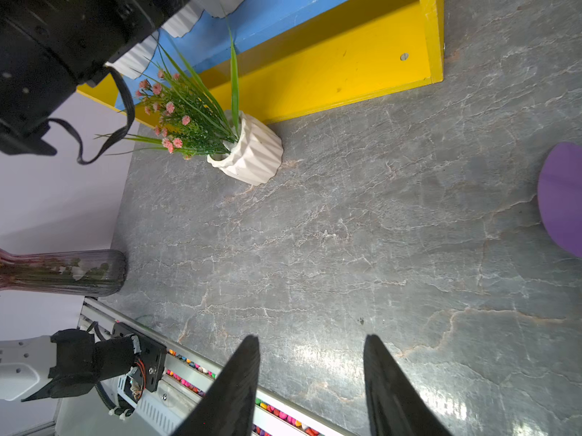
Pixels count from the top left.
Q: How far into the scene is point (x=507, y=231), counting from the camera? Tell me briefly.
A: Looks like 21.1 cm.
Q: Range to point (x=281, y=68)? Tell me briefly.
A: 40.8 cm from the camera.
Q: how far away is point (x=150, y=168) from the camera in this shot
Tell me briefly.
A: Somewhere near 63.3 cm.
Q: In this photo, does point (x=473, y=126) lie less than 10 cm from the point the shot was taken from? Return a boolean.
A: False
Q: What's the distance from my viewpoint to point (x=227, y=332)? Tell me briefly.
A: 39.0 cm from the camera.
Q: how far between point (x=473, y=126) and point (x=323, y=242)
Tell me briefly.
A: Approximately 20.5 cm.
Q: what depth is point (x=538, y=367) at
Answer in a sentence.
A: The depth is 18.7 cm.
